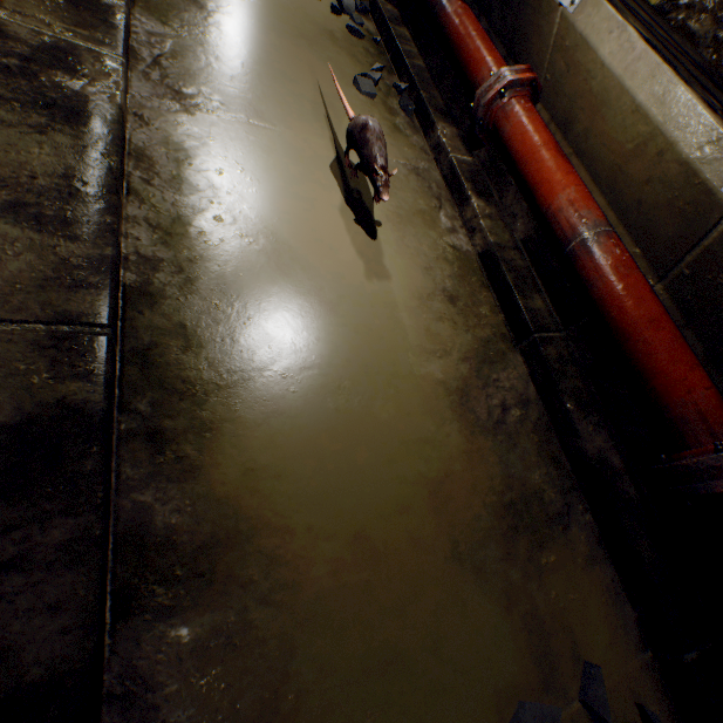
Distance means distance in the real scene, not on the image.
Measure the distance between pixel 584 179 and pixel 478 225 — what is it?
0.52m

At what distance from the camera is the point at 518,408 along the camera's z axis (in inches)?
65.1

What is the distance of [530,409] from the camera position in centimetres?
168

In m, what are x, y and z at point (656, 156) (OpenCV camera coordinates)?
(1.11, -0.77, 1.38)

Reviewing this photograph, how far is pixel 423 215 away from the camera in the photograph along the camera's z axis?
2.04 m

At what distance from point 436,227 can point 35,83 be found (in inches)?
66.9

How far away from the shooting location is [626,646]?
1.32 metres

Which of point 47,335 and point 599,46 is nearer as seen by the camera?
point 47,335

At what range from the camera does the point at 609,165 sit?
1.64 meters

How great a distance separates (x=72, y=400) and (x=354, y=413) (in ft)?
2.59

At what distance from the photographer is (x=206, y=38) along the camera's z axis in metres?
1.99

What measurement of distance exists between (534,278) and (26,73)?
2203mm

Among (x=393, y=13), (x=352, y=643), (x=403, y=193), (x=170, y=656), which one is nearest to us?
(x=170, y=656)

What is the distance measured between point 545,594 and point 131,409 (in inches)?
57.3

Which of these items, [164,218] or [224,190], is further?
[224,190]

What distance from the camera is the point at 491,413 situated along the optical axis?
5.17 feet

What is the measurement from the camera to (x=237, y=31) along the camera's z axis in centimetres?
214

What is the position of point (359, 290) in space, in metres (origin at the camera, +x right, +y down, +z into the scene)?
(-0.01, -0.31, 1.60)

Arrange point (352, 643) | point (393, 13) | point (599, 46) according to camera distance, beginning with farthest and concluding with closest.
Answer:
point (393, 13) > point (599, 46) > point (352, 643)

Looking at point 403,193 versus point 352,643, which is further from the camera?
point 403,193

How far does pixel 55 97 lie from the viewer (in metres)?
1.26

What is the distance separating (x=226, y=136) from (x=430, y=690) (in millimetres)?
2188

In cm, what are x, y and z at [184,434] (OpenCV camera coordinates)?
(-50, 21, 107)
